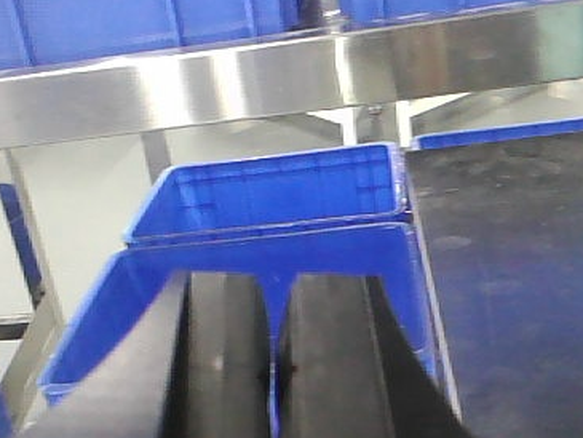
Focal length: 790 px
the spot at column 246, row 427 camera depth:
92 mm
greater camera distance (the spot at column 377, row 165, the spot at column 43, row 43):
the spot at column 377, row 165
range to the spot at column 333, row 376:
96 mm
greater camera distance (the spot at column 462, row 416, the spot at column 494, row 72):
the spot at column 494, row 72
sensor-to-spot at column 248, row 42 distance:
634 mm
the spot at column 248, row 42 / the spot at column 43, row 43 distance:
184 mm
